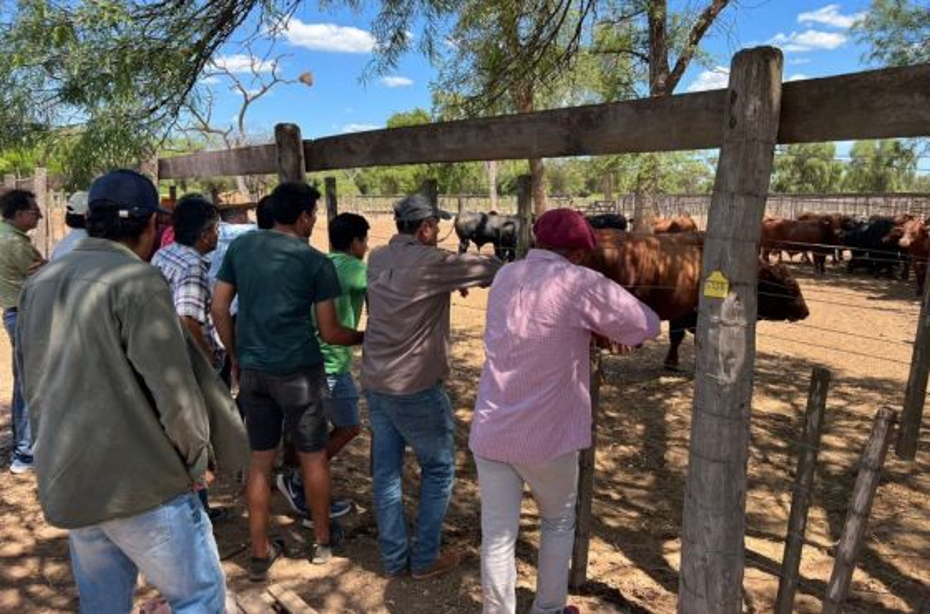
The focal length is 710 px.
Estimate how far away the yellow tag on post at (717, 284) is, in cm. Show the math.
Opposite edges: (716, 270), (716, 298)
Physical size ≈ 9.9 cm
Size in the image = 298 − 270 = 28 px
Depth = focal length × physical size ÷ size in the image = 710 × 9.9 ÷ 28 = 251.0 cm
